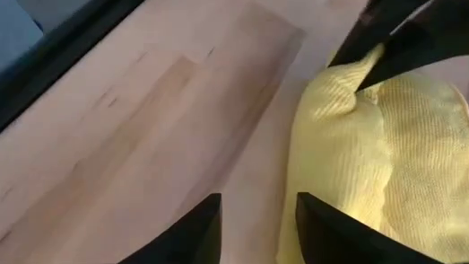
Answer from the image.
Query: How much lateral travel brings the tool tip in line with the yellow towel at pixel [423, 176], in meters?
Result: right: 0.095
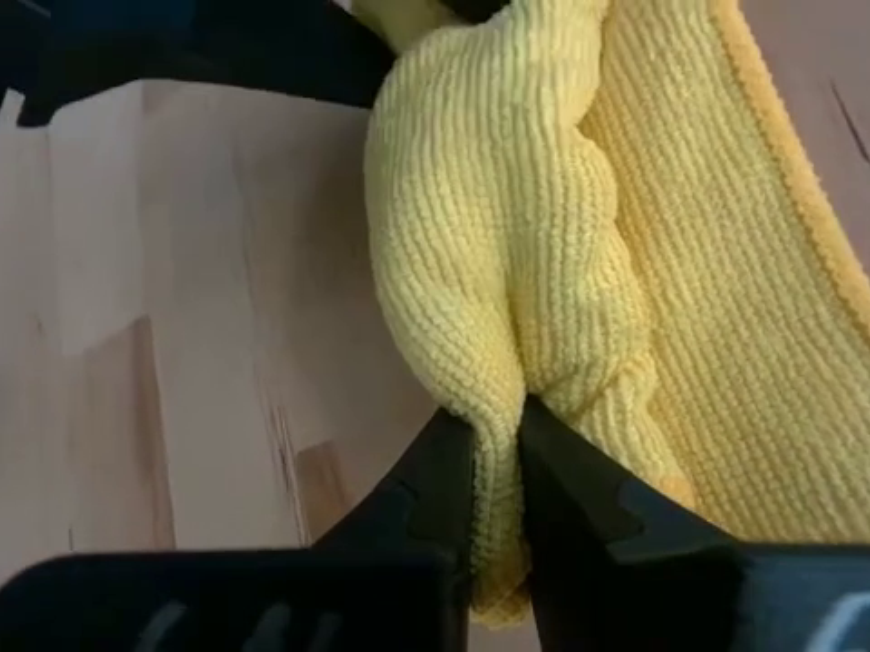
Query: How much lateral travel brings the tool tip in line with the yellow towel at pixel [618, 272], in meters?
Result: right: 0.021
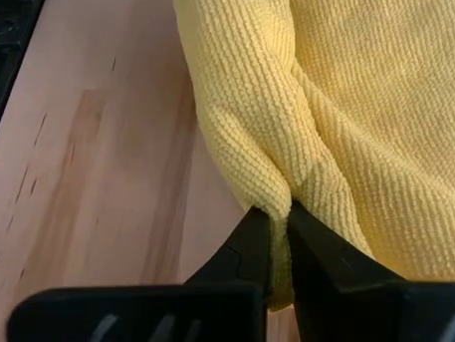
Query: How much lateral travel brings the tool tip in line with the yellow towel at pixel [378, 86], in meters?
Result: right: 0.051
